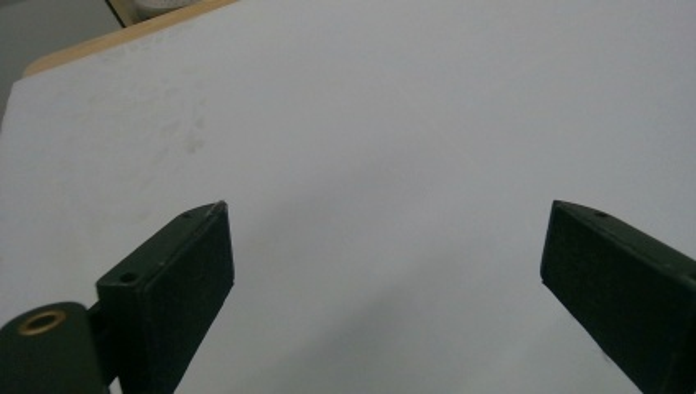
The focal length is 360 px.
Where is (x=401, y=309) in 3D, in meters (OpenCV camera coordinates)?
(0.022, 0.047, 0.147)

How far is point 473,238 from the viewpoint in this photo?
0.16m

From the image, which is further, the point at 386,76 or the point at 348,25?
the point at 348,25

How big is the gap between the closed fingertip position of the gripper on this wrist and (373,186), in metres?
0.08

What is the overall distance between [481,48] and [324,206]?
170mm

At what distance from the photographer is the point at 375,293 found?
0.503ft

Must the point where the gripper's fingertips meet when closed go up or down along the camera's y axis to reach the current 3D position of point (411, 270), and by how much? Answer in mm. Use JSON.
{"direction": "down", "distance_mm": 25}

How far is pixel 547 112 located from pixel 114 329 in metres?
0.23

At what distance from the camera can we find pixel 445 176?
0.19m

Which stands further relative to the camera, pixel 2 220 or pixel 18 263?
pixel 2 220

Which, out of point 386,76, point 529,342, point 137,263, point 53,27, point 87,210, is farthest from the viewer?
point 53,27

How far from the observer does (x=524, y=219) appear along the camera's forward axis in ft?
0.55

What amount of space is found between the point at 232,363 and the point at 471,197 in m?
0.13

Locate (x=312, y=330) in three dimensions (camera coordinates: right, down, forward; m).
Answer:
(-0.015, 0.055, 0.147)

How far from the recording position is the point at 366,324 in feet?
0.48

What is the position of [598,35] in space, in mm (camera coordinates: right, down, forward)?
(175, -114, 248)

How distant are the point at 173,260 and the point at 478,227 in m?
0.14

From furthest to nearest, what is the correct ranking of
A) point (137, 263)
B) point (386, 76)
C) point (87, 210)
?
1. point (386, 76)
2. point (87, 210)
3. point (137, 263)

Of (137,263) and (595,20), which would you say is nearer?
(137,263)

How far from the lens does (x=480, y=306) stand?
14.5 centimetres

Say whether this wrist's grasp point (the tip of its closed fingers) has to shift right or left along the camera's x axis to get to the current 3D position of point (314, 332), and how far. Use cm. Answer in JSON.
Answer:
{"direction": "left", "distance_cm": 2.4}

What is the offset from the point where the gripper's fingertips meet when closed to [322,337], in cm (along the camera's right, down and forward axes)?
(-2.0, 5.0, 3.1)

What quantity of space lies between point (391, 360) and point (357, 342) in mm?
15

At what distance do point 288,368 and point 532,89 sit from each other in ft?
0.69

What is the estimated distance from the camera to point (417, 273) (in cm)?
15.6

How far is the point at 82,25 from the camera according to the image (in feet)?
3.58

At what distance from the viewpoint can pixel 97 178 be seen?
0.723ft
